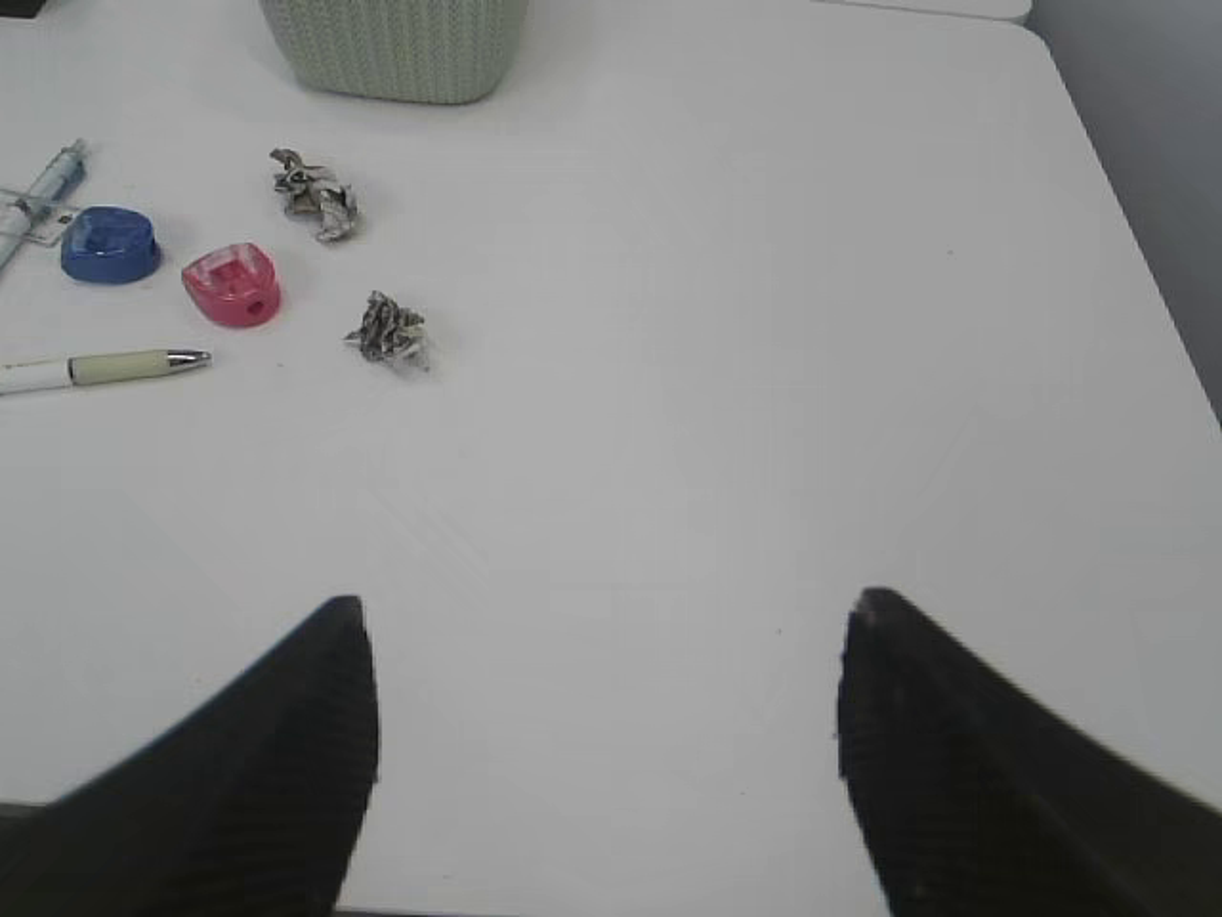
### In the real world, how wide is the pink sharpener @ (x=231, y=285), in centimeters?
approx. 3.6 centimeters

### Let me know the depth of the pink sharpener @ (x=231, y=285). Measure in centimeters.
approx. 43.3 centimeters

